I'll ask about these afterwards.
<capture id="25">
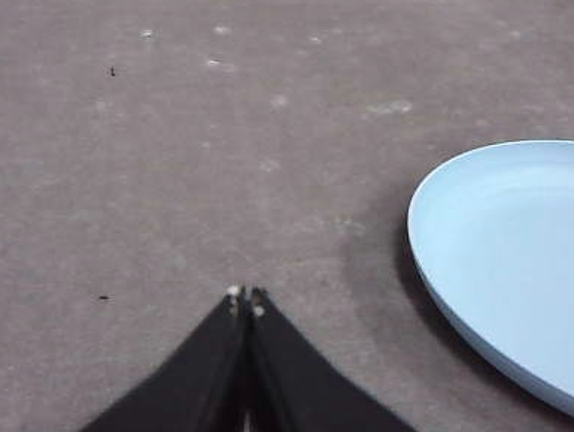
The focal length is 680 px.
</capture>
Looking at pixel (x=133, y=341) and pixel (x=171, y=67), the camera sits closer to pixel (x=133, y=341).
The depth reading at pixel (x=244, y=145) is 0.41 meters.
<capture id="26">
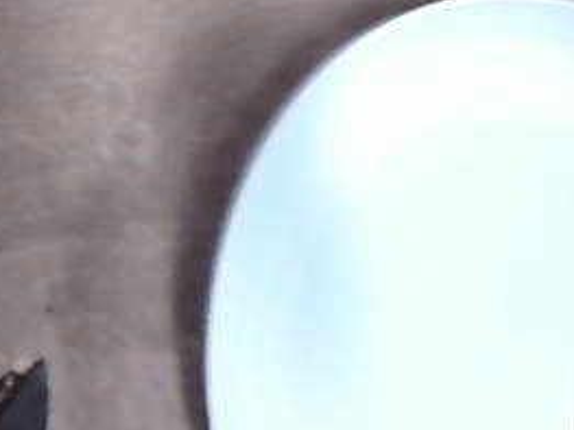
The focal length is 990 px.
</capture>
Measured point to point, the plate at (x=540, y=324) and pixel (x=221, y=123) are 0.10 meters apart.
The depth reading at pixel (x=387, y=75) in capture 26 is 0.26 meters.
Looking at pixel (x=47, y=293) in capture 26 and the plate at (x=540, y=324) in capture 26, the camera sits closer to pixel (x=47, y=293) in capture 26.
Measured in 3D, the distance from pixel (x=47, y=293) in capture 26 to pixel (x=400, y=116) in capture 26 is 0.10 meters.
